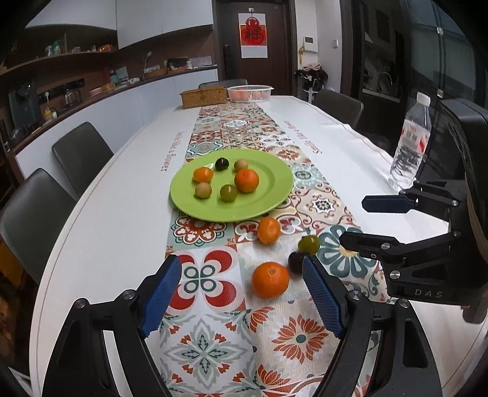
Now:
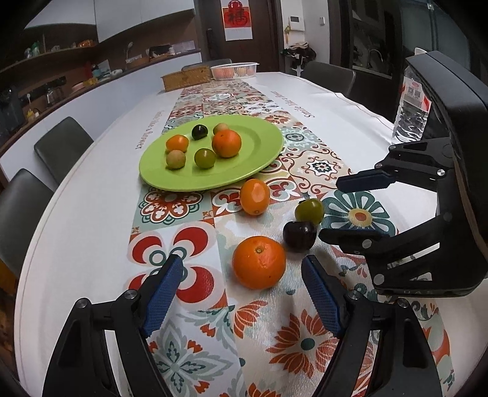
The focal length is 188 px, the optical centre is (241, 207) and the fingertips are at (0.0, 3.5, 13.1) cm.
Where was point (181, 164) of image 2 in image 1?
[207, 195]
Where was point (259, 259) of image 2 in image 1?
[271, 277]
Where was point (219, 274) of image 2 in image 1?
[240, 287]
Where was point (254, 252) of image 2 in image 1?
[268, 272]
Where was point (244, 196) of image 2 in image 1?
[260, 229]
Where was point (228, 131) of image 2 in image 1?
[249, 170]
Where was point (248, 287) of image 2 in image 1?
[261, 296]
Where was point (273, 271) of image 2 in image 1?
[280, 286]
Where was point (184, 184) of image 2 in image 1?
[212, 215]
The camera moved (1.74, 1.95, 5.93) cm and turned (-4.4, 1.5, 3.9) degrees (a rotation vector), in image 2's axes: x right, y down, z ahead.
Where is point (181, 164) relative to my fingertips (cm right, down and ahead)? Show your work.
Same point in image 1: (207, 195)
Lens distortion: too large to triangulate
Estimated depth ≈ 24.3 cm
Right of the camera ≈ -8.3 cm
Down from the camera ≈ -5.9 cm
From the fingertips = (right, down, depth) - fingertips = (-8.3, -5.9, 24.3) - (0.0, 3.5, 13.1) = (-8.3, -9.4, 11.2) cm
If I closed now, would that point be between the fingertips? no
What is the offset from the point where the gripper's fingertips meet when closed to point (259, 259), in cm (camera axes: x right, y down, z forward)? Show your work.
Same point in image 1: (271, 277)
Lens distortion: too large to triangulate
Estimated depth ≈ 12.1 cm
Right of the camera = (x - centre x) · depth / focal length = (259 - 241) · 12.1 / 188 = 1.2 cm
Down from the camera = (y - centre y) · depth / focal length = (259 - 207) · 12.1 / 188 = 3.3 cm
From the fingertips = (right, down, depth) - fingertips = (1.2, 3.3, 12.1) - (0.0, 3.5, 13.1) = (1.2, -0.2, -1.0) cm
If I closed now, would that point be between the fingertips? yes
